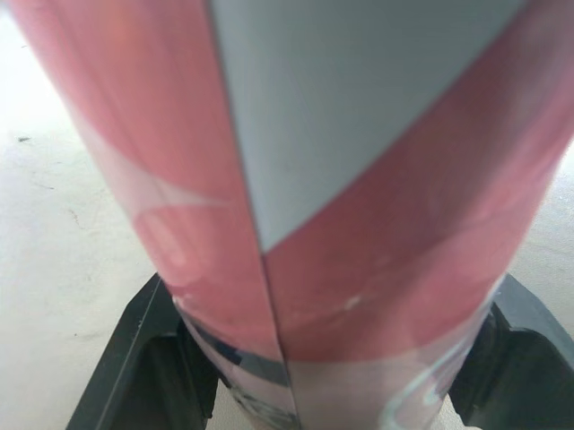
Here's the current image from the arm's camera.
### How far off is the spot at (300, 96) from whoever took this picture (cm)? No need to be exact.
4

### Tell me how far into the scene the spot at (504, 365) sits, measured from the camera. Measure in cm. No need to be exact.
6

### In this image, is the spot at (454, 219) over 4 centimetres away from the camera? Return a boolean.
True

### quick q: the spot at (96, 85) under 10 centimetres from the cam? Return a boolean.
True

